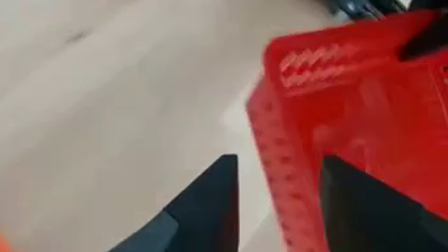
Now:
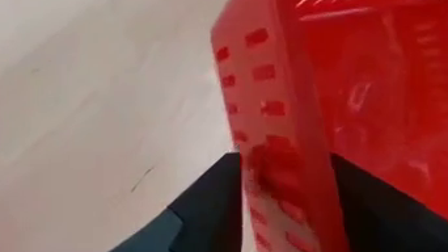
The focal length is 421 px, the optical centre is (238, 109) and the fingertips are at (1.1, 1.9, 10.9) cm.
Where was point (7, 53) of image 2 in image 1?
[63, 105]
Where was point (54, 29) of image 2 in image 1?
[98, 86]
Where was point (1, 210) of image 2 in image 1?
[67, 220]
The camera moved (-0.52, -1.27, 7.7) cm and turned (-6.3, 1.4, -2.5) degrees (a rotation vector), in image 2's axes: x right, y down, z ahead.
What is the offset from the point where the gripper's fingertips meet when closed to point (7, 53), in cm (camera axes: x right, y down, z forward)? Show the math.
Match in image 1: (63, 105)
Lens distortion: small
Corrected for the turn = (63, 105) rotated by (6.3, -1.4, 2.5) degrees = (51, 50)
Disparity in x = 51 - 7 = 44 px
Pixels from centre = 51 - 238 = -187 px
Depth = (focal length * move right - pixels from centre * move ahead) / disparity = (421 * (-0.52) - (-187) * 7.7) / 44 = (-218.92 - (-1439.9)) / 44 = 1220.98 / 44 = 27.7 cm
Right of the camera = (x - centre x) * depth / focal length = (7 - 238) * 27.7 / 421 = -15.2 cm
Down from the camera = (y - centre y) * depth / focal length = (53 - 109) * 27.7 / 421 = -3.7 cm
Offset = (right, down, depth) - fingertips = (-15.2, -3.7, 27.7) - (1.1, 1.9, 10.9) = (-16.3, -5.6, 16.8) cm
Between the fingers? no
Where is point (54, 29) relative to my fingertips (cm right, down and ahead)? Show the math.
Match in image 1: (98, 86)
Lens distortion: small
Corrected for the turn = (98, 86) rotated by (6.3, -1.4, 2.5) degrees = (87, 32)
Disparity in x = 87 - 54 = 33 px
Pixels from centre = 87 - 238 = -151 px
Depth = (focal length * move right - pixels from centre * move ahead) / disparity = (421 * (-0.52) - (-151) * 7.7) / 33 = (-218.92 - (-1162.7)) / 33 = 943.78 / 33 = 28.6 cm
Right of the camera = (x - centre x) * depth / focal length = (54 - 238) * 28.6 / 421 = -12.5 cm
Down from the camera = (y - centre y) * depth / focal length = (29 - 109) * 28.6 / 421 = -5.4 cm
Offset = (right, down, depth) - fingertips = (-12.5, -5.4, 28.6) - (1.1, 1.9, 10.9) = (-13.6, -7.3, 17.7) cm
Between the fingers? no
